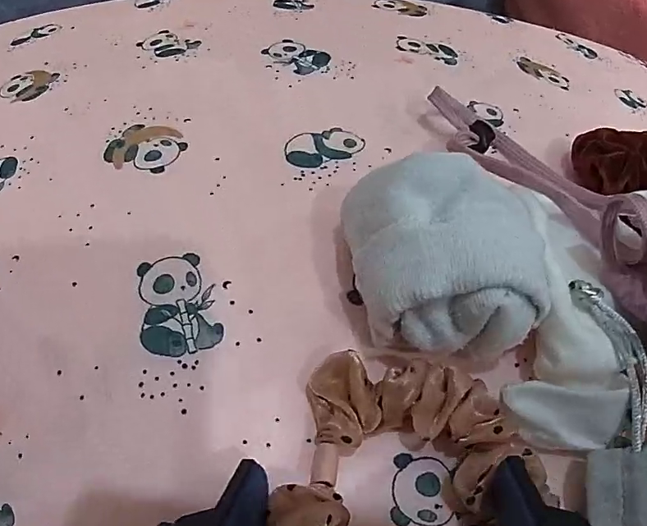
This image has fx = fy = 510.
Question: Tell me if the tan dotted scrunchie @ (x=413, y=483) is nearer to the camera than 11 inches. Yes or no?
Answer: yes

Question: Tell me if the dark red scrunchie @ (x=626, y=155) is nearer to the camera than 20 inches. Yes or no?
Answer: yes

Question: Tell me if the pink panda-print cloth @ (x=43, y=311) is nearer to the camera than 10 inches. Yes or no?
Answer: yes

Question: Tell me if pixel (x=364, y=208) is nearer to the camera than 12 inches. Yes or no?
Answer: yes

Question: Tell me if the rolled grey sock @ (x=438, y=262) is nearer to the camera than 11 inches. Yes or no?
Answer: yes

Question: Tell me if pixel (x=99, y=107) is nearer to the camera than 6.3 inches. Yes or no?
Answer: no

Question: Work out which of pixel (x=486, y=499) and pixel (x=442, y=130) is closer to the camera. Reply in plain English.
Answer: Between pixel (x=442, y=130) and pixel (x=486, y=499), the nearer to the camera turns out to be pixel (x=486, y=499).

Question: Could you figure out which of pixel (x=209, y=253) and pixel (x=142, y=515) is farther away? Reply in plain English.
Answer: Between pixel (x=209, y=253) and pixel (x=142, y=515), the greater distance from the camera belongs to pixel (x=209, y=253).

